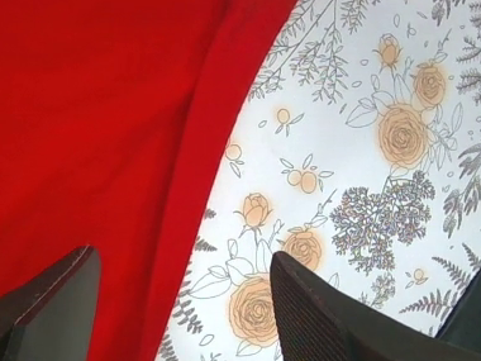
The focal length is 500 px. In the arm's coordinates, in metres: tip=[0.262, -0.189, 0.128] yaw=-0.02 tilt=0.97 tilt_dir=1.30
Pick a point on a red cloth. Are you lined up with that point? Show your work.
Red cloth: at (24, 65)
Spot straight below the gripper: (107, 244)
Gap right in the image ≈ -0.043 m
Gap up in the image ≈ 0.087 m
Image right, in the arm's axes = (cos(yaw), sin(yaw)) = (cos(-0.02), sin(-0.02)) = (1.000, -0.020)
Image up, in the arm's axes = (-sin(yaw), cos(yaw)) = (0.020, 1.000)
Move = gap right * image right + gap up * image up = -0.043 * (1.000, -0.020) + 0.087 * (0.020, 1.000) = (-0.041, 0.088) m
Target = tip + move = (0.262, -0.189) + (-0.041, 0.088) = (0.221, -0.101) m
Distance to move = sqrt((-0.041)^2 + 0.088^2) = 0.097 m
Lined up (within 0.02 m)? 0.097 >= 0.02, so no
